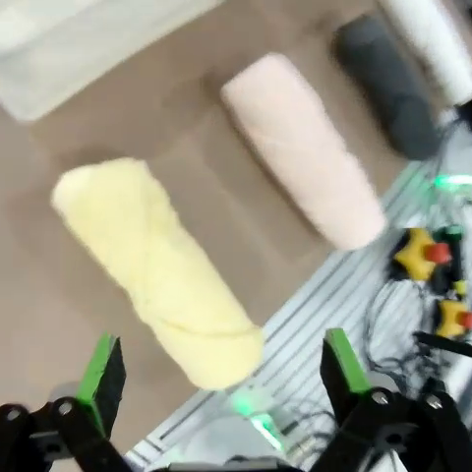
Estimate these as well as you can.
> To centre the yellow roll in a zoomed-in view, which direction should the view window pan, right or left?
Left
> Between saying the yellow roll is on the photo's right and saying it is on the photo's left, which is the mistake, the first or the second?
The first
